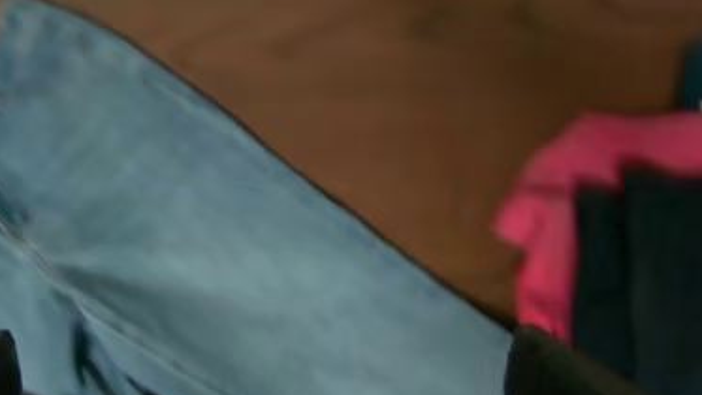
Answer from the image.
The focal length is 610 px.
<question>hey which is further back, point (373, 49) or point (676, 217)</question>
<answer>point (373, 49)</answer>
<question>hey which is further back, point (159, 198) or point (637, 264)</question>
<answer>point (159, 198)</answer>
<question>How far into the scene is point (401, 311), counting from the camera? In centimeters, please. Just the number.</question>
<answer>52.8</answer>
